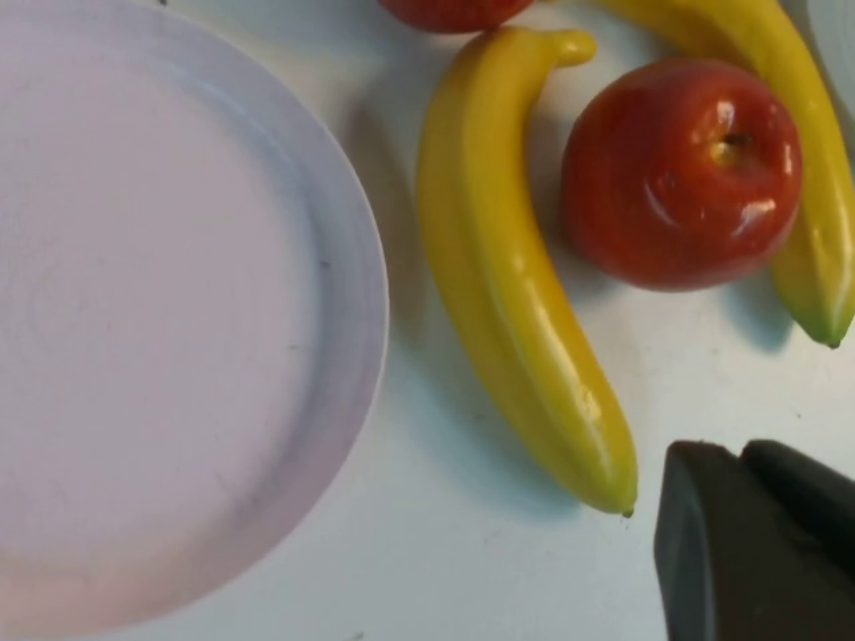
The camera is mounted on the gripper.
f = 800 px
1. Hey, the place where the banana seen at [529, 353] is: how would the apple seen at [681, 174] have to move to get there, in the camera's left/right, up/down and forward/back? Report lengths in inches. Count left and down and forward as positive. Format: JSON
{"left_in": 1.8, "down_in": 2.2, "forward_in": 0.1}
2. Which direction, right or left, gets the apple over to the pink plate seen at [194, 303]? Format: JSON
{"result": "left"}
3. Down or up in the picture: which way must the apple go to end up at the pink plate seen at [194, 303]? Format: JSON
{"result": "down"}
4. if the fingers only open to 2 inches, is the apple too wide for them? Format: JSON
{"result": true}
